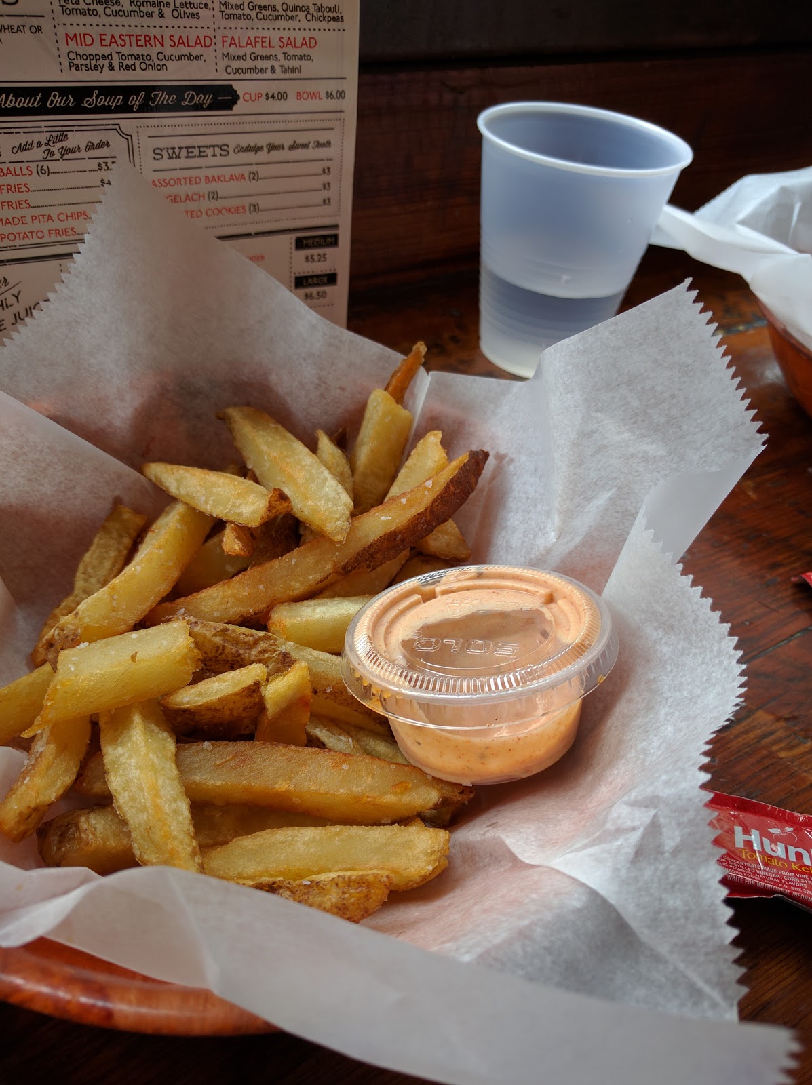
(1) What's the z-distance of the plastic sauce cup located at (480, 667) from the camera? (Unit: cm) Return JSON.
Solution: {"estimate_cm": 33.2}
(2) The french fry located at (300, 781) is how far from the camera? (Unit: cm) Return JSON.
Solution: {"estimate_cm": 31.7}
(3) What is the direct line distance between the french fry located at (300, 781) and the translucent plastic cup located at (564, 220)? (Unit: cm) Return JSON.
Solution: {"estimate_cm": 23.0}
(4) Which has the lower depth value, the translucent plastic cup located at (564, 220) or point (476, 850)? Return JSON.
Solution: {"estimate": "point (476, 850)"}
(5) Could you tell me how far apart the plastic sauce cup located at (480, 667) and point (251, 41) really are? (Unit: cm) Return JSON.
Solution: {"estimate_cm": 21.5}
